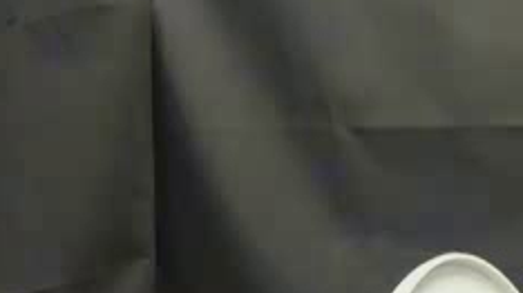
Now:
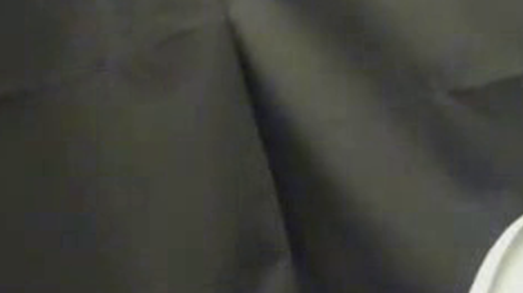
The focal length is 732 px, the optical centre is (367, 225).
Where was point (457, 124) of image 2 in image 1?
[349, 160]
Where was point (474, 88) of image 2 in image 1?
[373, 127]
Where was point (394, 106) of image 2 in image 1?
[288, 128]
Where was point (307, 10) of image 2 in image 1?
[230, 14]
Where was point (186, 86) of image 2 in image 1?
[90, 63]
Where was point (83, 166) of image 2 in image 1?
out of view
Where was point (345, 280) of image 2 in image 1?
out of view
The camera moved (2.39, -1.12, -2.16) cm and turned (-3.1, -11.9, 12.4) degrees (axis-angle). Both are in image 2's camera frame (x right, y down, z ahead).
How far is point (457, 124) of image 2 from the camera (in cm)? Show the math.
Match in image 1: (349, 160)
Lens distortion: too large to triangulate
Estimated depth: about 100.0 cm
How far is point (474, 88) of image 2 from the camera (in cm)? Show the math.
Match in image 1: (373, 127)
Lens distortion: too large to triangulate
Estimated depth: about 98.7 cm
